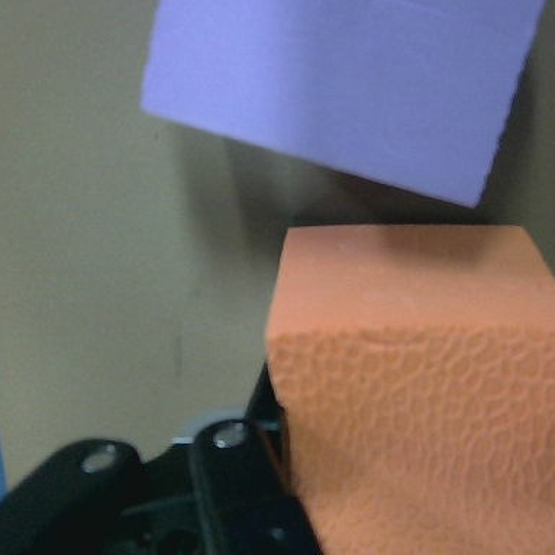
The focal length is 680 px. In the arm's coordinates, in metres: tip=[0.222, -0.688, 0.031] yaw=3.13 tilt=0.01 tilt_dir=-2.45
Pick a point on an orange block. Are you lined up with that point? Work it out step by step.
Orange block: pixel (431, 348)
Going straight down, the gripper lands at: (418, 369)
Offset right in the image ≈ 0.000 m
Offset up in the image ≈ 0.020 m
Image right, in the arm's axes = (cos(yaw), sin(yaw)) = (cos(3.13), sin(3.13)) = (-1.000, 0.012)
Image up, in the arm's axes = (-sin(yaw), cos(yaw)) = (-0.012, -1.000)
Move = offset right × image right + offset up × image up = 0.000 × (-1.000, 0.012) + 0.020 × (-0.012, -1.000) = (0.000, -0.020) m
New position = tip + move = (0.222, -0.688) + (0.000, -0.020) = (0.222, -0.708) m
Distance to move = √(0.000² + (-0.020)²) = 0.02000 m
Lined up (within 0.02 m)? 0.02000 ≥ 0.02, so no
